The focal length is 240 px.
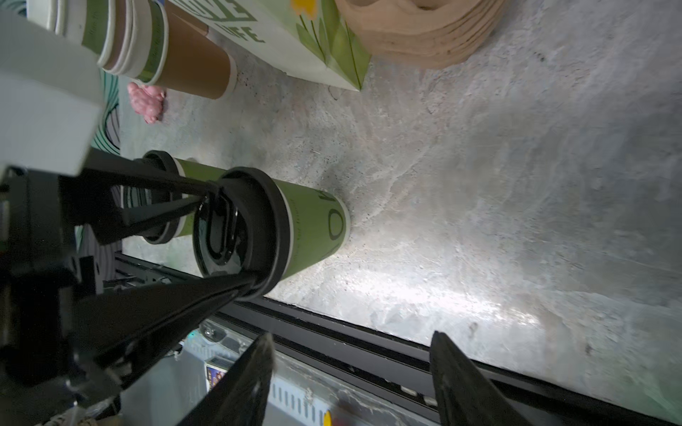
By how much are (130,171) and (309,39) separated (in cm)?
13.6

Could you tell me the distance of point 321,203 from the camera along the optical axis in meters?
0.209

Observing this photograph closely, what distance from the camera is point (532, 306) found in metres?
0.173

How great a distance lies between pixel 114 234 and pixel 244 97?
0.241 metres

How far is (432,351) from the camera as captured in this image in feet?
0.321

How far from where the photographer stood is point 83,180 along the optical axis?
0.124m

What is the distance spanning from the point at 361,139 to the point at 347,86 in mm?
50

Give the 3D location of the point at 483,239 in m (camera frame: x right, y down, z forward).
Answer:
(0.103, 0.022, 0.188)

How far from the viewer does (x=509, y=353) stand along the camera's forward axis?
18.0 cm

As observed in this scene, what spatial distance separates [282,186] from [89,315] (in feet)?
0.379

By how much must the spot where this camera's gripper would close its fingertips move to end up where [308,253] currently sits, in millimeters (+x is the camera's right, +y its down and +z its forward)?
(-31, -19, 88)

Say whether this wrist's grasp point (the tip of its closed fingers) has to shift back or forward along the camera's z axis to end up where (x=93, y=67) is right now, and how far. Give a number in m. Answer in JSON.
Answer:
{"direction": "back", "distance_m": 0.021}

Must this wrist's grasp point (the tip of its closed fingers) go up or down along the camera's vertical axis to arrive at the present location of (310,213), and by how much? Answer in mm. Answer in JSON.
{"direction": "up", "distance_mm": 48}

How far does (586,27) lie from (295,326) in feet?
1.167

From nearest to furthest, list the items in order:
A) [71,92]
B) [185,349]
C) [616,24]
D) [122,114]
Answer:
1. [71,92]
2. [616,24]
3. [185,349]
4. [122,114]

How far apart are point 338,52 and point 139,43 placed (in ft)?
0.696

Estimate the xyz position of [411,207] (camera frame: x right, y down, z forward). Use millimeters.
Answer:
(55, -2, 216)

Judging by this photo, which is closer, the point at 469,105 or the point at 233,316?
the point at 469,105

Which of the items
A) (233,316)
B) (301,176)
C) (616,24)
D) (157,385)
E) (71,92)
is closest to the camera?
(71,92)

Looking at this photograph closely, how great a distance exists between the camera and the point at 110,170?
0.419 ft

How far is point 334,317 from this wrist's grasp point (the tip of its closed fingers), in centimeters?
18.0

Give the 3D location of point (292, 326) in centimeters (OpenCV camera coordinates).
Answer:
(-7.2, 13.5, 29.4)

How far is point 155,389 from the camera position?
0.503 m

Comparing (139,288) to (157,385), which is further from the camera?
(157,385)

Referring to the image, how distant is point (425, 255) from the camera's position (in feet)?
0.692

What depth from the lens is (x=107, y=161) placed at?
5.12 inches

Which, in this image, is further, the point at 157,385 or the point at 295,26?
the point at 157,385
